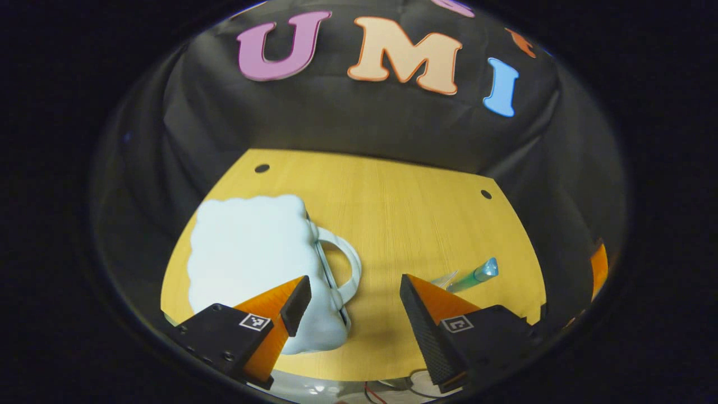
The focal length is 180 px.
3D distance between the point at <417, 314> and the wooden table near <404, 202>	43.7 cm
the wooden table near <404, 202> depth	50.7 cm
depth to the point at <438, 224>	46.0 cm
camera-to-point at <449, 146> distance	58.9 cm
